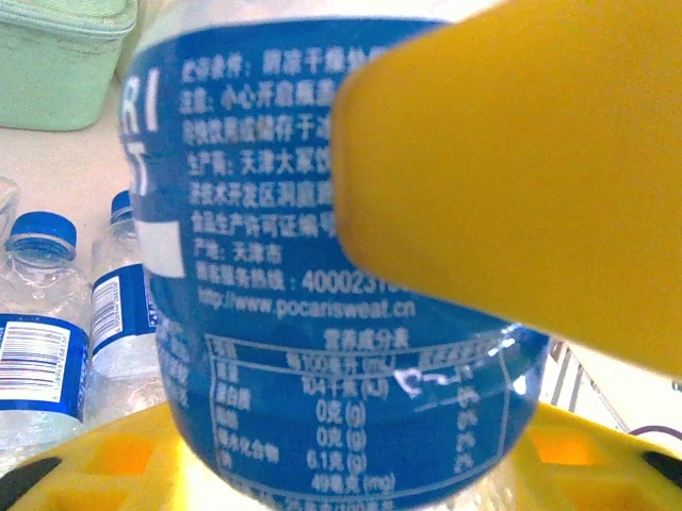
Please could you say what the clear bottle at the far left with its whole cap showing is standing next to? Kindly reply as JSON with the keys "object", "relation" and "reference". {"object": "clear bottle at the far left", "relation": "next to", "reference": "another clear bottle with a blue cap"}
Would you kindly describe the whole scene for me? A blue container with white Chinese text and a nutrition table fills the middle of the view, with a large blurry yellow-orange shape in front of it at the right. Clear bottles with blue caps and blue labels stand on the left, and a pale green zippered case sits at the top left. Yellow and black parts show at the bottom corners, and the surface behind is pale.
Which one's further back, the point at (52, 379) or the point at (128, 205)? The more distant is the point at (128, 205).
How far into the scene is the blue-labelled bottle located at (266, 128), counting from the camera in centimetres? Somewhere near 5.0cm.
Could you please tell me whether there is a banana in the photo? No, there isn't.
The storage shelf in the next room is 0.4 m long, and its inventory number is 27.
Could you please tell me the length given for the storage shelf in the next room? 0.4 m
